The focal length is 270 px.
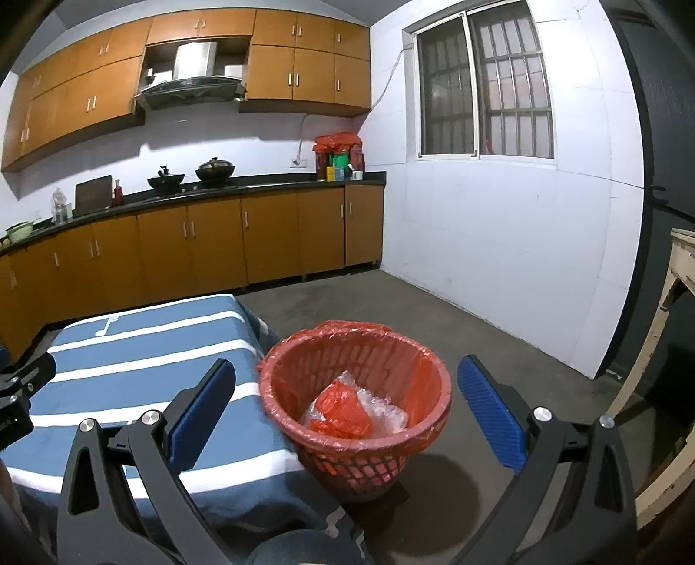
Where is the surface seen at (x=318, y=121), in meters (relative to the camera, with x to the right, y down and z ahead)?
(-0.281, -1.575, 2.259)

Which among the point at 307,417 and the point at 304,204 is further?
the point at 304,204

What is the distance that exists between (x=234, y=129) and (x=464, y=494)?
2749 mm

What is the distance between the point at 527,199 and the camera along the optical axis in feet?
3.69

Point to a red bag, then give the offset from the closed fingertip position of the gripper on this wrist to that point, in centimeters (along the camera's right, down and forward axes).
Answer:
(343,411), offset (-0.6, 15.2, 23.2)

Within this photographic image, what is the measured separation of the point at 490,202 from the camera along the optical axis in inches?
53.05

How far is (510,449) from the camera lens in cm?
6.1

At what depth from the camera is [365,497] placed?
1.237 ft

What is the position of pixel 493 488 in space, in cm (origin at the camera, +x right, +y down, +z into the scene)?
(43.8, 61.5, 53.1)

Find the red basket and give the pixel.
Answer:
(356, 391)

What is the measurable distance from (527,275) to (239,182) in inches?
89.64

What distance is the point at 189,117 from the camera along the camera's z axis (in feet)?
5.52

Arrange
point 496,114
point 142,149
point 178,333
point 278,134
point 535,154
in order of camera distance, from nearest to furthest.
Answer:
point 178,333 → point 535,154 → point 496,114 → point 142,149 → point 278,134

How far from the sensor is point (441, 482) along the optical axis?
59.2 centimetres

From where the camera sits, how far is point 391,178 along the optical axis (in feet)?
6.84

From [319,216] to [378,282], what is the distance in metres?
0.71

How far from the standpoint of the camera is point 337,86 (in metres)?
1.87

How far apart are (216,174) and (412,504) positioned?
2144 millimetres

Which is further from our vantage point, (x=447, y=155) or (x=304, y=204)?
(x=304, y=204)
